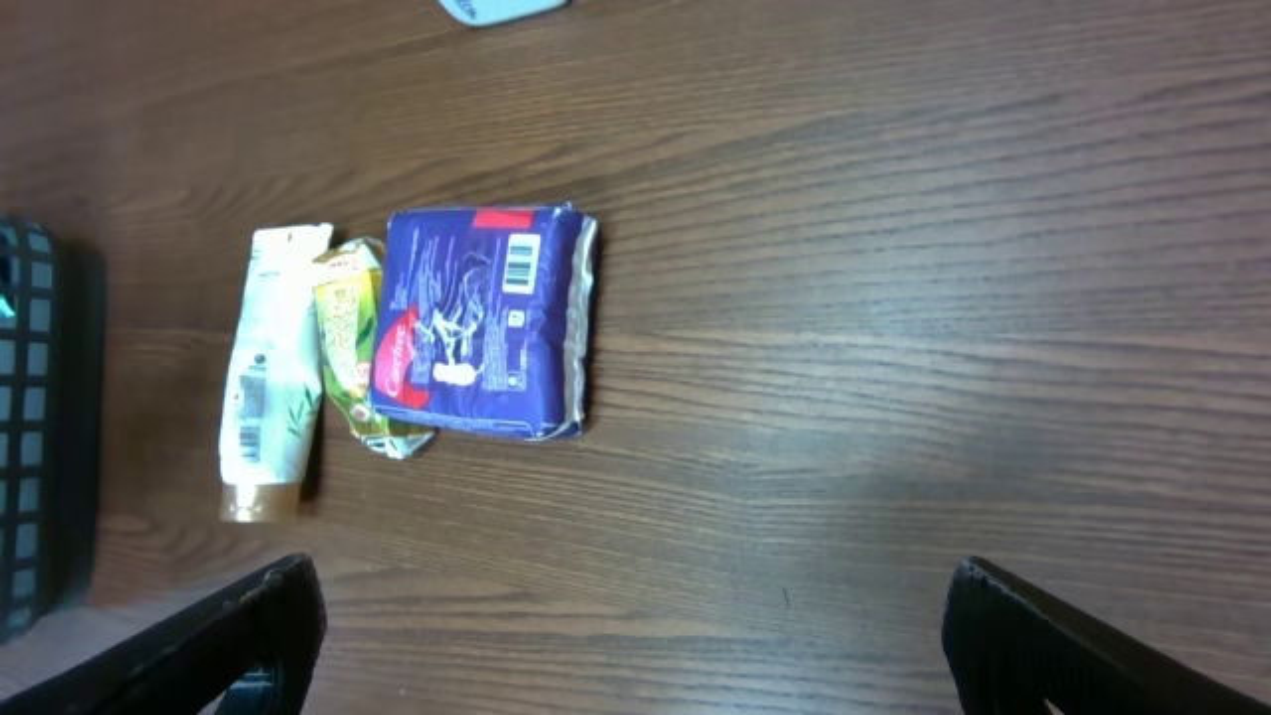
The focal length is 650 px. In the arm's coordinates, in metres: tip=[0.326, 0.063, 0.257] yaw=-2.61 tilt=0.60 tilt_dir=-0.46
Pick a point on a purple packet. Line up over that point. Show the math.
Purple packet: at (487, 267)
Going straight down, the gripper lands at: (807, 453)
Offset right in the image ≈ -0.167 m
Offset up in the image ≈ 0.101 m
Image right, in the arm's axes = (cos(yaw), sin(yaw)) = (cos(-2.61), sin(-2.61)) = (-0.862, -0.507)
Image up, in the arm's axes = (-sin(yaw), cos(yaw)) = (0.507, -0.862)
Move = offset right × image right + offset up × image up = -0.167 × (-0.862, -0.507) + 0.101 × (0.507, -0.862) = (0.195, -0.002) m
Target = tip + move = (0.326, 0.063) + (0.195, -0.002) = (0.521, 0.061) m
Distance to move = √(0.195² + (-0.002)²) = 0.195 m
Lined up already (within 0.02 m)? 0.195 ≥ 0.02, so no
